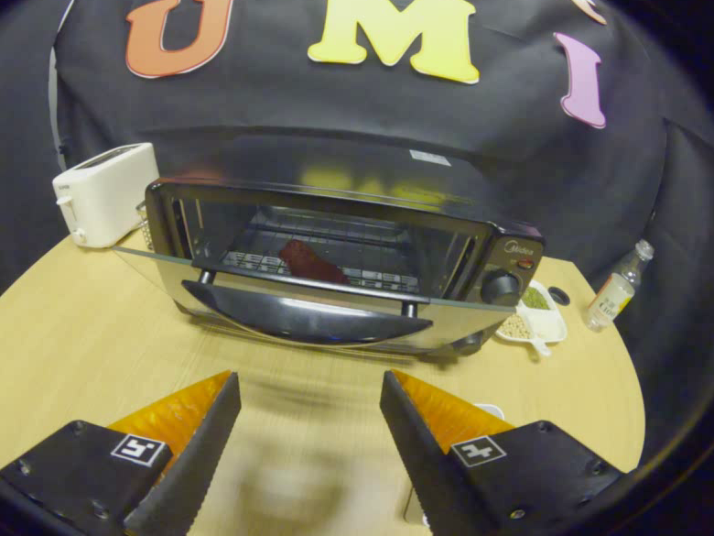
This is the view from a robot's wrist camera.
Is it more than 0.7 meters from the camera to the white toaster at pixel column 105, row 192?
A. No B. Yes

A.

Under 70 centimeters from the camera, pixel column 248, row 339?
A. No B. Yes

B.

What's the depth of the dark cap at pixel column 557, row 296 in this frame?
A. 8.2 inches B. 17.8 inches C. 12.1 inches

B.

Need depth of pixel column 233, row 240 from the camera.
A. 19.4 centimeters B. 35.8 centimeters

B.

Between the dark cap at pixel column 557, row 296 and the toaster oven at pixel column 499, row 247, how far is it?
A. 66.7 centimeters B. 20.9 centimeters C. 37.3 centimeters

C.

